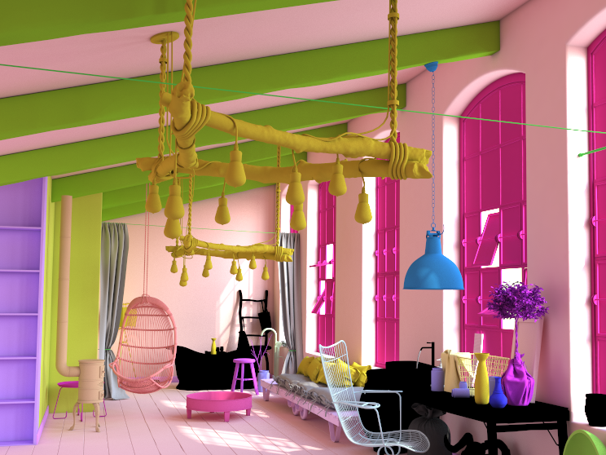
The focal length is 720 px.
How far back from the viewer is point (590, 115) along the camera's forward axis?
5583 mm

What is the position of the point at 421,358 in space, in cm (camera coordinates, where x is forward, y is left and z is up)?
(779, -129, -142)

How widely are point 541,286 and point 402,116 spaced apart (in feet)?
11.1

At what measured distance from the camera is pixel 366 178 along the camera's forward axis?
977 centimetres

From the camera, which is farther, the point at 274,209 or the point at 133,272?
the point at 274,209

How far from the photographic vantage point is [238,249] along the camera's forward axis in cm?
929

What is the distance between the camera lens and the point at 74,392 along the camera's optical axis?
9.97m

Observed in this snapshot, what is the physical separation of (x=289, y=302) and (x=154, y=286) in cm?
280

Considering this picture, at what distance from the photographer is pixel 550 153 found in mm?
5734

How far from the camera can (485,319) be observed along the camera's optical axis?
6.98 metres

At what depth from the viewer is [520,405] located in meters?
5.39

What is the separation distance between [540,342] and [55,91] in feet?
13.7

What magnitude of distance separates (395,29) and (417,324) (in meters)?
4.43

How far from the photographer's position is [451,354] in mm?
6267

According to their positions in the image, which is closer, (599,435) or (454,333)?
(599,435)

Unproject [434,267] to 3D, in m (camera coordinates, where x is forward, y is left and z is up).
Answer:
(6.03, -1.10, -0.33)

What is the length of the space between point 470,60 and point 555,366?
10.2 feet

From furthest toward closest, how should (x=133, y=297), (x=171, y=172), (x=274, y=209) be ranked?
(x=274, y=209) → (x=133, y=297) → (x=171, y=172)

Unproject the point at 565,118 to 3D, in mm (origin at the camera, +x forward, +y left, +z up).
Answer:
(5568, -2027, 838)

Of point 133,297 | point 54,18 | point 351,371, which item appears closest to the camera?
point 54,18

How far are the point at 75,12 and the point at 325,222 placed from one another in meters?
8.60

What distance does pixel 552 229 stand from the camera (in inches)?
223

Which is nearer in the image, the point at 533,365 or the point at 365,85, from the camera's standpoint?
the point at 533,365
